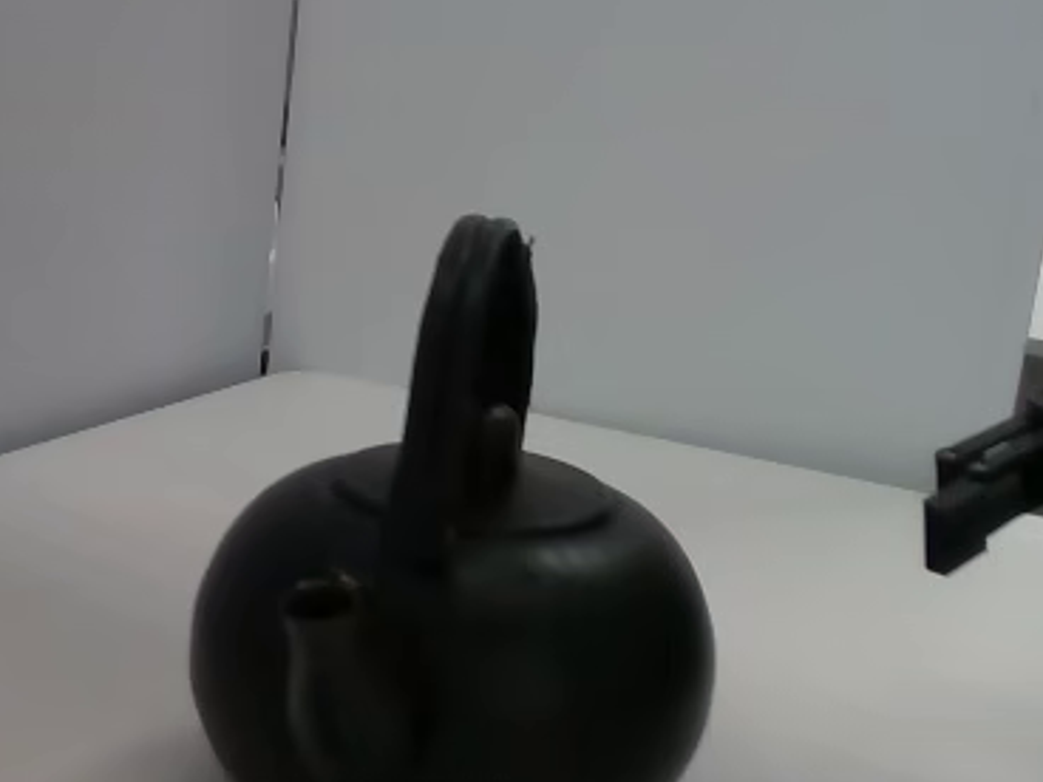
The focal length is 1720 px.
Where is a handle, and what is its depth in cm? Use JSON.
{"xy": [474, 361], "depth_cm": 39.7}
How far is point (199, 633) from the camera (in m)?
0.43
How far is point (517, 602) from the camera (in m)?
0.40
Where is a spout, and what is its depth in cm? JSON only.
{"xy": [347, 701], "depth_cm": 35.4}
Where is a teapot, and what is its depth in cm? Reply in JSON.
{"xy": [454, 647], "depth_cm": 38.7}
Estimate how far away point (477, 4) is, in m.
0.87
